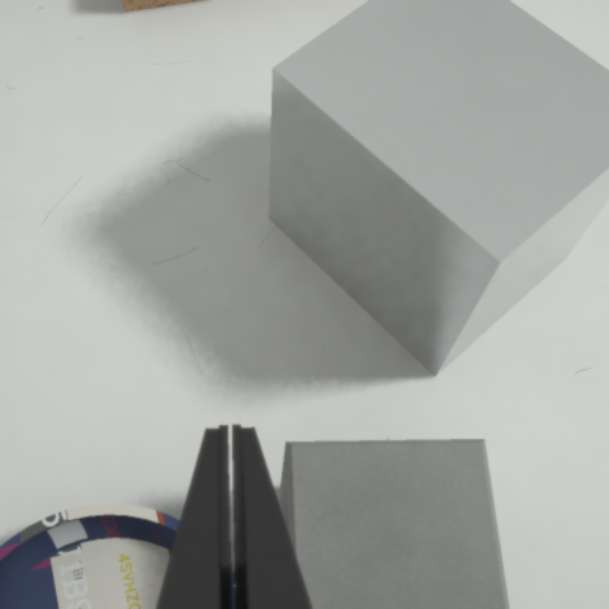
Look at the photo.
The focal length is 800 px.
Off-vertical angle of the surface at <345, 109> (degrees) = 90
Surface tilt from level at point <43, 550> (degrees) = 64
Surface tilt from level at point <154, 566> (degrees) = 0
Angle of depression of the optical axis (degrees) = 64
